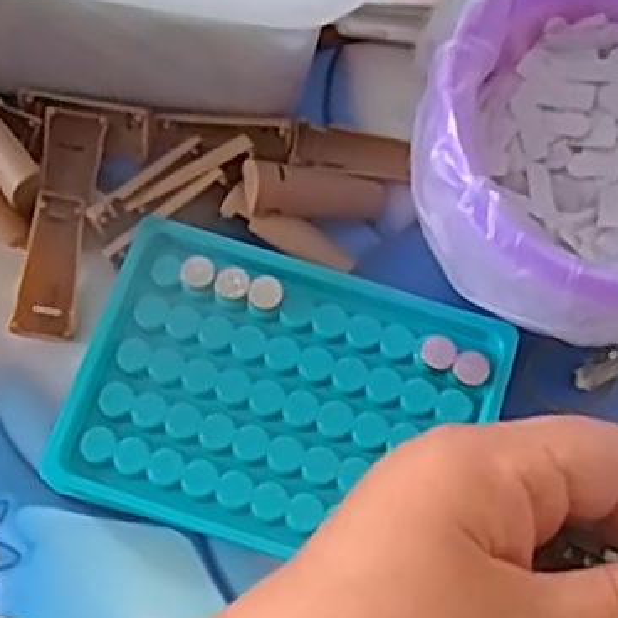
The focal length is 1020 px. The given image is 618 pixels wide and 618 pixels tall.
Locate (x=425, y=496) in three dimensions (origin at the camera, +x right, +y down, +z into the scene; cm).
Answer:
(2.5, 4.0, 22.0)

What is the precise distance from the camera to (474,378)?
331 mm

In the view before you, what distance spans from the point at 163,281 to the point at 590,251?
0.140 meters

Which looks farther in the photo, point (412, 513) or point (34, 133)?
point (34, 133)

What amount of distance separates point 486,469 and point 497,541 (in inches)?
0.61

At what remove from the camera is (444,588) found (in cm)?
20.8

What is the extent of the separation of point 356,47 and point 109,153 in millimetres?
105

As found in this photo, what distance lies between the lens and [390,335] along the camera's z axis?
13.38 inches

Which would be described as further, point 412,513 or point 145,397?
point 145,397

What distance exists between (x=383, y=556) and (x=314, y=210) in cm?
16.8

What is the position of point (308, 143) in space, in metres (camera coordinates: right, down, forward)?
(0.000, -0.061, 0.377)

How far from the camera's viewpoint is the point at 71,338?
353 mm

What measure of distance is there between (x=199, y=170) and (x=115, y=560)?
5.32 inches

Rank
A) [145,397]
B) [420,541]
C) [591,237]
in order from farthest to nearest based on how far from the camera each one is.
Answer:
[145,397] > [591,237] > [420,541]

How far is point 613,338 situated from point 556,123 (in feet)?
0.236

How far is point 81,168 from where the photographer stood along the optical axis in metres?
0.374

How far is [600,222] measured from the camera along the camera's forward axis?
303mm

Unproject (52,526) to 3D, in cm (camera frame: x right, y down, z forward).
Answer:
(-8.4, 7.1, 33.3)

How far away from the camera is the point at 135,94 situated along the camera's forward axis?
14.82 inches

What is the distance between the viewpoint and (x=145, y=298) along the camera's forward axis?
344mm

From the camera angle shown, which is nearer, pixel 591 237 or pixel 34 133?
pixel 591 237

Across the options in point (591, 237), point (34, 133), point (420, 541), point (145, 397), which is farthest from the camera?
point (34, 133)

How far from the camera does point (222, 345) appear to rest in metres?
0.340
